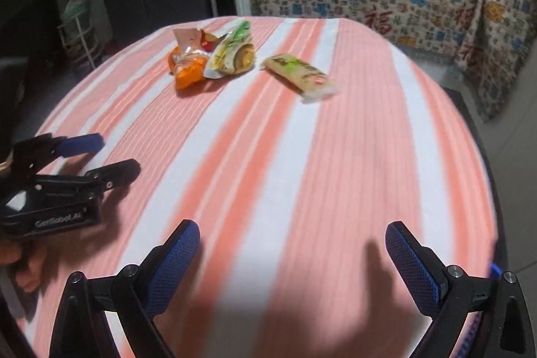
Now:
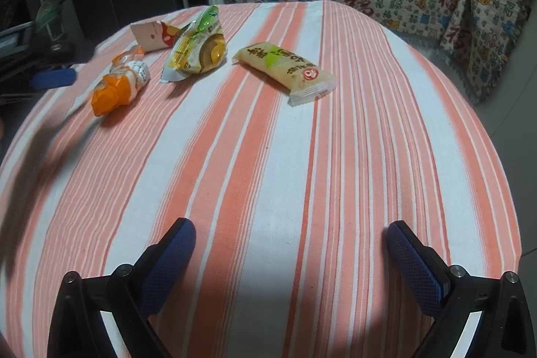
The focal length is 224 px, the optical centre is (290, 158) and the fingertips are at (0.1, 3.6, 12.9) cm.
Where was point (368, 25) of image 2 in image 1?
[376, 43]
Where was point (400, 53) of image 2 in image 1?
[400, 67]
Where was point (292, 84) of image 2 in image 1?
[305, 87]
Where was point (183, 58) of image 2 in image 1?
[221, 61]
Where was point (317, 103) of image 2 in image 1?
[323, 103]
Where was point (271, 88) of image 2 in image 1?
[289, 90]
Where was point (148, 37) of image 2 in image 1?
[188, 41]
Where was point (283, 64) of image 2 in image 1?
[300, 72]
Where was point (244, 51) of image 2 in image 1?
[270, 60]
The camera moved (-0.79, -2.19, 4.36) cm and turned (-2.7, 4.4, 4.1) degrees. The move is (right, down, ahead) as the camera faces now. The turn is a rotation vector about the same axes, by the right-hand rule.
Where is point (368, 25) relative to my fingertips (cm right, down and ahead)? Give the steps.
Match in image 1: (376, 43)
Lens distortion: large, but it mostly cancels out here
Corrected for the turn = (376, 43) rotated by (2.7, -4.4, -4.1) degrees = (350, 27)
Disparity in x = 350 - 368 = -18 px
Pixels from centre = 350 - 290 = 60 px
Depth = (focal length * move right - pixels from centre * move ahead) / disparity = (224 * (-0.79) - 60 * 4.36) / (-18) = (-176.96 - 261.6) / (-18) = -438.56 / (-18) = 24.4 cm
Right of the camera ~ 10.2 cm
Down from the camera ~ -17.3 cm
Offset = (right, down, depth) - fingertips = (10.2, -17.3, 24.4) - (0.1, 3.6, 12.9) = (10.1, -20.9, 11.5) cm
If I closed now, would that point be between the fingertips? no
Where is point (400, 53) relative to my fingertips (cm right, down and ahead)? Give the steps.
Match in image 1: (400, 67)
Lens distortion: large, but it mostly cancels out here
Corrected for the turn = (400, 67) rotated by (2.7, -4.4, -4.1) degrees = (374, 51)
Disparity in x = 374 - 400 = -26 px
Pixels from centre = 374 - 290 = 84 px
Depth = (focal length * move right - pixels from centre * move ahead) / disparity = (224 * (-0.79) - 84 * 4.36) / (-26) = (-176.96 - 366.24) / (-26) = -543.2 / (-26) = 20.9 cm
Right of the camera ~ 12.3 cm
Down from the camera ~ -11.7 cm
Offset = (right, down, depth) - fingertips = (12.3, -11.7, 20.9) - (0.1, 3.6, 12.9) = (12.2, -15.3, 8.0) cm
If I closed now, would that point be between the fingertips? no
